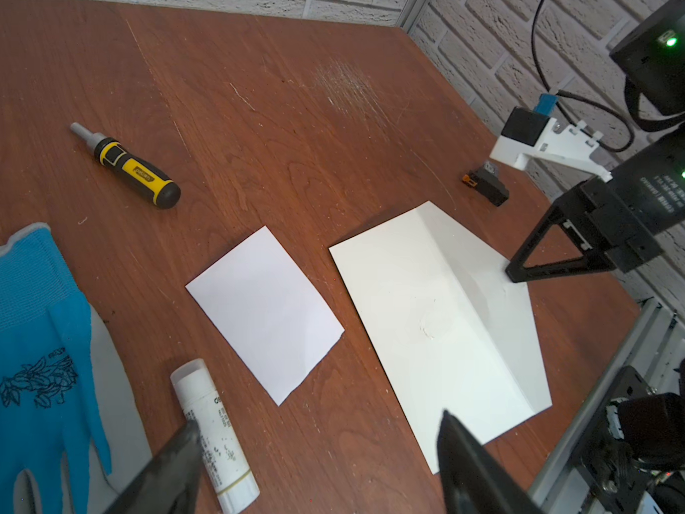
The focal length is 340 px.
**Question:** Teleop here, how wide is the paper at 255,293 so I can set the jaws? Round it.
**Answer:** about 9 centimeters

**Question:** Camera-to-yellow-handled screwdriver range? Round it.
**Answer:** about 31 centimeters

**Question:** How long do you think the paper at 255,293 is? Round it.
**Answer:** about 12 centimeters

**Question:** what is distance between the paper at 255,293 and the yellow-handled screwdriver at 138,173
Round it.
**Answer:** about 15 centimeters

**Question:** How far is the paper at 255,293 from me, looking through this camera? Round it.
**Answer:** about 31 centimeters

